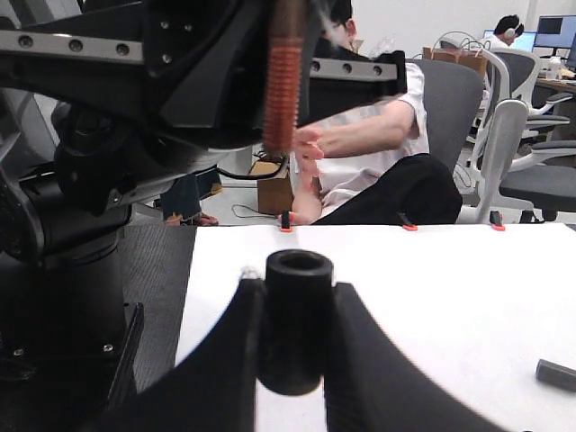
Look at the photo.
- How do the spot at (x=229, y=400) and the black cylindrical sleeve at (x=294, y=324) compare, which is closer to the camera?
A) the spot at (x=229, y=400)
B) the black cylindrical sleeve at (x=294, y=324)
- A
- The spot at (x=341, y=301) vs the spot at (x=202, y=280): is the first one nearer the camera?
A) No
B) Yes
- B
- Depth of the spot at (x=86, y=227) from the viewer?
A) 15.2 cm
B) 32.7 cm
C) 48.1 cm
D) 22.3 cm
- B
